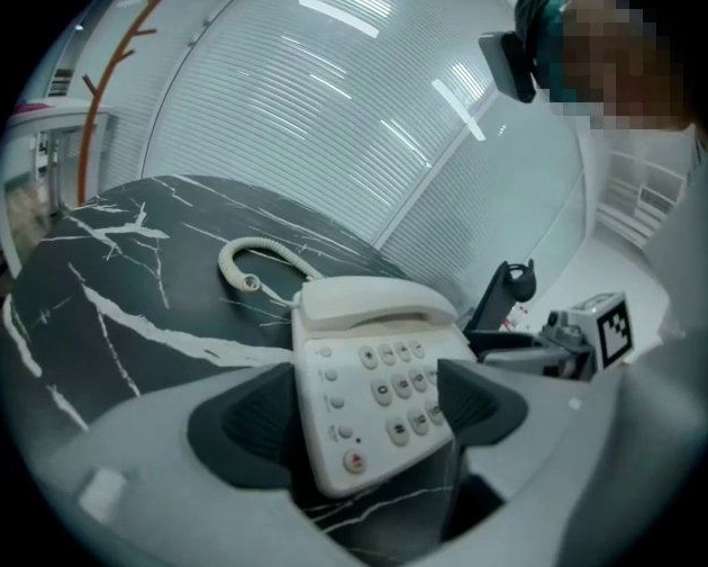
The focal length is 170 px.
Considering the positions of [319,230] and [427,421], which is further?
[319,230]

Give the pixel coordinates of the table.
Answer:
[107, 277]

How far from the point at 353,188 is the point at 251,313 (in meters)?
0.63

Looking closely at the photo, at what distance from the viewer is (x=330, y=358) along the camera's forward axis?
0.12 metres

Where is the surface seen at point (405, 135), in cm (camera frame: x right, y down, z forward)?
(19.9, -57.8, 52.2)

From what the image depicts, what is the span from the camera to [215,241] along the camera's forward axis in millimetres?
180

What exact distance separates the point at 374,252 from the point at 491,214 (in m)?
0.76

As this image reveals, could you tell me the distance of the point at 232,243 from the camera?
0.599 ft

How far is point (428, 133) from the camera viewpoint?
1.706ft

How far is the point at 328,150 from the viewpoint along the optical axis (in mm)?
523

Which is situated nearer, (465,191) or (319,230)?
(319,230)

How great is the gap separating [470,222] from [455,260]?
23.3 centimetres

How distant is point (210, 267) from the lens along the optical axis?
0.494 feet

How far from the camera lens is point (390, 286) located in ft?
0.56

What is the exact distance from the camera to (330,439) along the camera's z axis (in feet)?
0.28

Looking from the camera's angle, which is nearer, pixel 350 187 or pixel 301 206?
pixel 301 206

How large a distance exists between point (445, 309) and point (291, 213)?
0.43 metres

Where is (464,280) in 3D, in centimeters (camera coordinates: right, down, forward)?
(74.0, -1.8, 101.6)

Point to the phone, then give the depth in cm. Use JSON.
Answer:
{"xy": [375, 366], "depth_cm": 13.0}
